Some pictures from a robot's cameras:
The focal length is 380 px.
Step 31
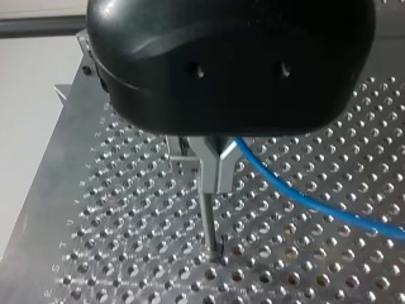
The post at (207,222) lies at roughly 25.9 cm from the camera.
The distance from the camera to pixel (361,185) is 32.5 cm.
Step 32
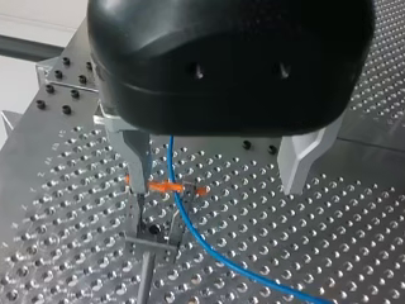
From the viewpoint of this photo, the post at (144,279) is 24.4 cm away.
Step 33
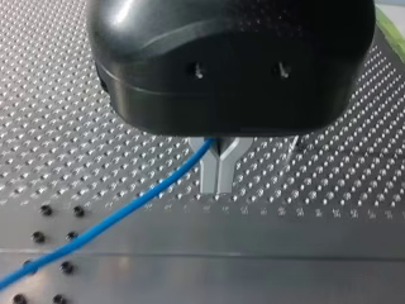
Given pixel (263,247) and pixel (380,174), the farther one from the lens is pixel (380,174).
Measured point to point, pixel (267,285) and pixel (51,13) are 58.4 cm apart.
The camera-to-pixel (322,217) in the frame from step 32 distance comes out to 39.7 cm.
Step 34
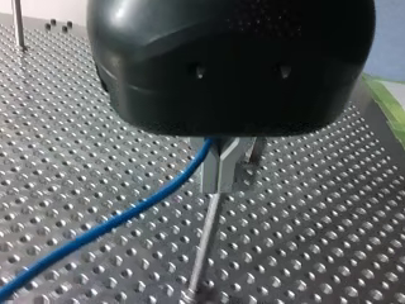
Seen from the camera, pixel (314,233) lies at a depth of 34.4 cm.
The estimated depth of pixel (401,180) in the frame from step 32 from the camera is 45.7 cm.
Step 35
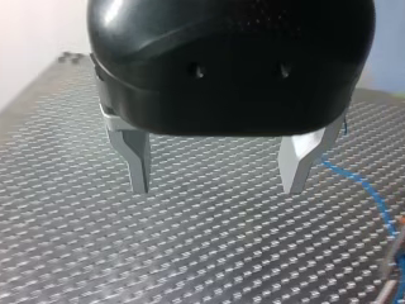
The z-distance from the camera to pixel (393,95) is 79.2 cm.
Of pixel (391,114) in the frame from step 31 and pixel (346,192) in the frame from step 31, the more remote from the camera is pixel (391,114) in the frame from step 31.
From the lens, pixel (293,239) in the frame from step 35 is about 46.0 cm away.
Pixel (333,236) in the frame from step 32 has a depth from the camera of 38.3 cm.
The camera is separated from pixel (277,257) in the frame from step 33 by 36.2 cm.
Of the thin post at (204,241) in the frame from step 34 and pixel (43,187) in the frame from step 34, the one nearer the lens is the thin post at (204,241) in the frame from step 34.
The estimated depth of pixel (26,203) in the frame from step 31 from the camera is 34.0 cm.
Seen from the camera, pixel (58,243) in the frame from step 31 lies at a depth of 31.2 cm.
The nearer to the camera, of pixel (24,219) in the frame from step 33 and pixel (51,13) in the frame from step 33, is pixel (24,219) in the frame from step 33.
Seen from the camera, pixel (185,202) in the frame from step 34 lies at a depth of 34.9 cm.
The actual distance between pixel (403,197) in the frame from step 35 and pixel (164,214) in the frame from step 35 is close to 33.1 cm.
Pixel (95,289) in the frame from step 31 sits 28.6 cm from the camera.
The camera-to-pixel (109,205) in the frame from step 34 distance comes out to 33.3 cm.
